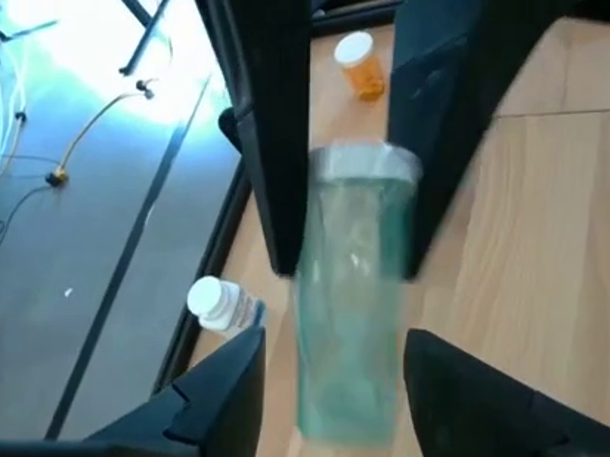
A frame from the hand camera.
How wide must the gripper open to fit around the white bottle at x=223, y=308? Measure in cm. Round it. Reply in plain English. -> Width-wise, the white bottle at x=223, y=308 comes in at 5 centimetres.
width of the orange bottle at x=359, y=67? Measure in cm. Round it. Reply in plain English. -> The span of the orange bottle at x=359, y=67 from edge to edge is 4 centimetres.
wondering how long the orange bottle at x=359, y=67 is
Measure in cm. Round it. Reply in plain English. -> The overall length of the orange bottle at x=359, y=67 works out to 8 centimetres.
Which lies at the greater depth: the white bottle at x=223, y=308 or the orange bottle at x=359, y=67? Reply in plain English. -> Measured from the camera, the farther of the white bottle at x=223, y=308 and the orange bottle at x=359, y=67 is the orange bottle.
What is the distance between the camera and the teal bottle at x=352, y=309? Measure in cm. Round it. Reply in plain English. -> As far as I can tell, the teal bottle at x=352, y=309 is 10 centimetres from the camera.
